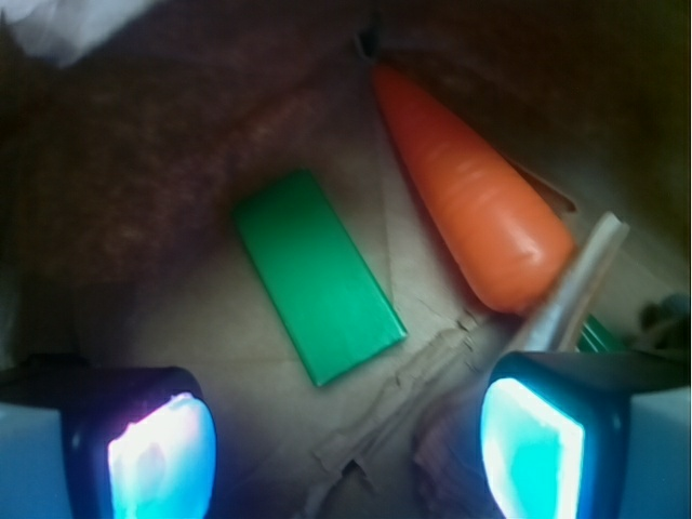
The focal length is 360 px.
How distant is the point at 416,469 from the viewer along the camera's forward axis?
99 millimetres

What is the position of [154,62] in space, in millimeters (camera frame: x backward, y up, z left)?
(-89, 53, 46)

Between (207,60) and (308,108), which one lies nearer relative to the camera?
(207,60)

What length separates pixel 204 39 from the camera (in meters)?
0.09

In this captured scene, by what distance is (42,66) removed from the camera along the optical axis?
7.5 centimetres

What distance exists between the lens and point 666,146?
0.313 feet

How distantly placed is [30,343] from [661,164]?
7.92 inches

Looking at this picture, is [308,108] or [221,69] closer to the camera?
[221,69]

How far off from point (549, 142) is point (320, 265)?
0.09 meters

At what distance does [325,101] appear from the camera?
129 millimetres

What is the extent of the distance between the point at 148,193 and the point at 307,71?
6.6 cm

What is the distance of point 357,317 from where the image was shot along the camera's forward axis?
10.0 centimetres

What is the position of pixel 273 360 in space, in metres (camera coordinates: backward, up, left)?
(-0.112, -0.030, 0.018)

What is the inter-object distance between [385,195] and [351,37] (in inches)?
2.15

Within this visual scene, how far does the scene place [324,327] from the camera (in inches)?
3.96

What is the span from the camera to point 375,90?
0.12 metres

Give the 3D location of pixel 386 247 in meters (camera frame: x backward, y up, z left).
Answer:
(-0.116, 0.006, -0.019)

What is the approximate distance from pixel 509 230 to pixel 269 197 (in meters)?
0.07

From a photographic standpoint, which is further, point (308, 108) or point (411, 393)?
point (308, 108)

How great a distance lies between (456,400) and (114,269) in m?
0.12

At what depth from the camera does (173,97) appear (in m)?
0.10
